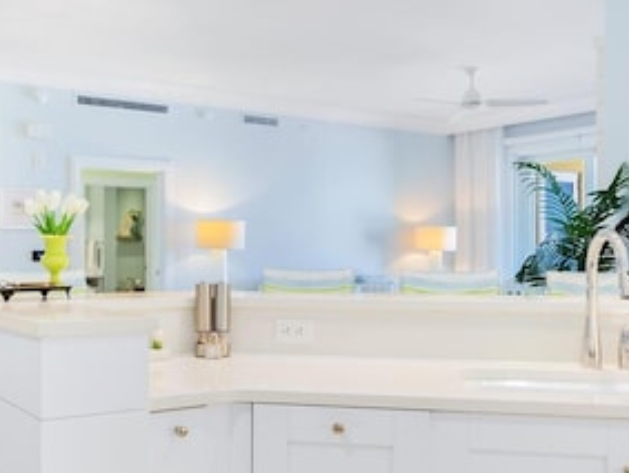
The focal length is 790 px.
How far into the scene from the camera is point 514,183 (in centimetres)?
907

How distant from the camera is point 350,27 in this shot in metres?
5.68

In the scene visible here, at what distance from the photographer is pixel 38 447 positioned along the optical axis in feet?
4.82

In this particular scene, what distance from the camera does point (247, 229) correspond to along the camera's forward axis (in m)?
7.96

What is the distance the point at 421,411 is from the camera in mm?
1789

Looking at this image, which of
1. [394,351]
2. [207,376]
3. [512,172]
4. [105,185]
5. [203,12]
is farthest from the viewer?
[512,172]

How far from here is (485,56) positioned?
6.52 m

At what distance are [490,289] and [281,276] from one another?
1515 mm

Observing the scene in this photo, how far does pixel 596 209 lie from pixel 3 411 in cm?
334

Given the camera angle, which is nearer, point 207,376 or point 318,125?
point 207,376

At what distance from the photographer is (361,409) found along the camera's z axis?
1.80m

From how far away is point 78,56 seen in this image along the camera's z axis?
6268 millimetres

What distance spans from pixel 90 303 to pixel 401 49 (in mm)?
4662

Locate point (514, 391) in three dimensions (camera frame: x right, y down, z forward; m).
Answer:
(0.48, 0.38, 1.97)

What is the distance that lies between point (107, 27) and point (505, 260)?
533 cm

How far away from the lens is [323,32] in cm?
577

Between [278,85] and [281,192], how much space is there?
1202 millimetres

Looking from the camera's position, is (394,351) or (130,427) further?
(394,351)

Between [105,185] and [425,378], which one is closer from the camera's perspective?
[425,378]

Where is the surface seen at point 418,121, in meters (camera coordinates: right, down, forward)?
(1.17, -1.31, 9.18)

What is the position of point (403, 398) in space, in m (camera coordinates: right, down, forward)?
(0.20, 0.36, 1.79)

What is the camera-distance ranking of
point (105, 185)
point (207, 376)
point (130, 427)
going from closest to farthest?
point (130, 427)
point (207, 376)
point (105, 185)

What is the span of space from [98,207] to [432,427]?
5.99 m
